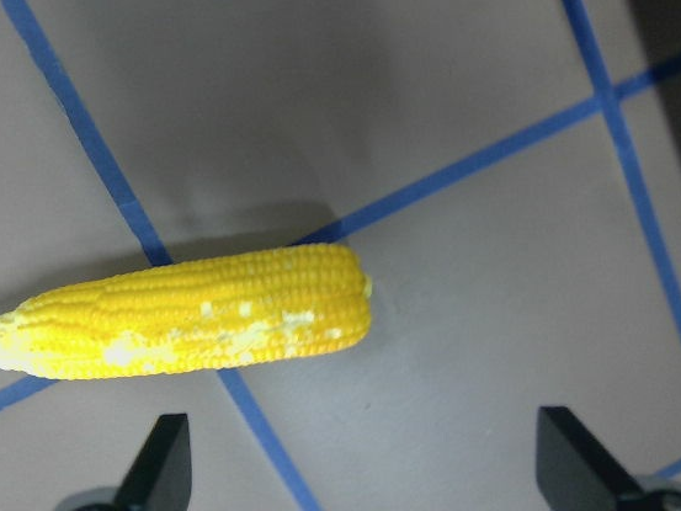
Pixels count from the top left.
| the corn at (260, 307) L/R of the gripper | left |
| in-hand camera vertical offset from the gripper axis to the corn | up: 0.9 centimetres |
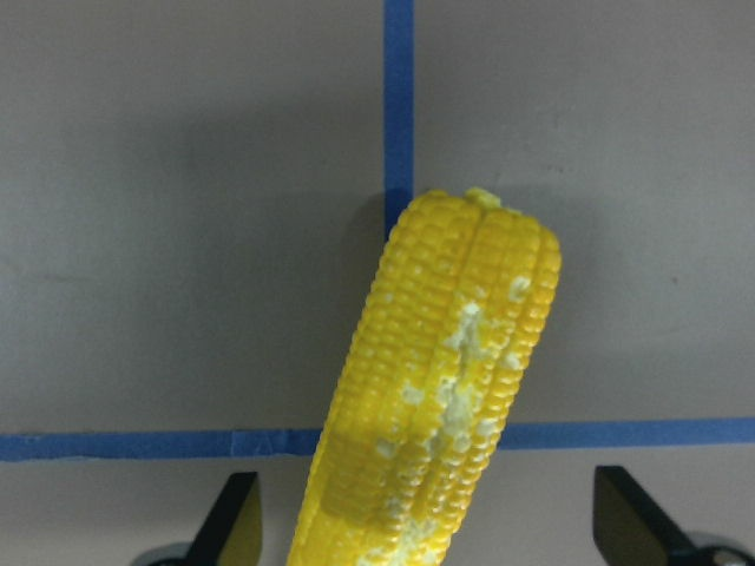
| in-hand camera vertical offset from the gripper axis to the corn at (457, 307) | up: 5.3 centimetres |
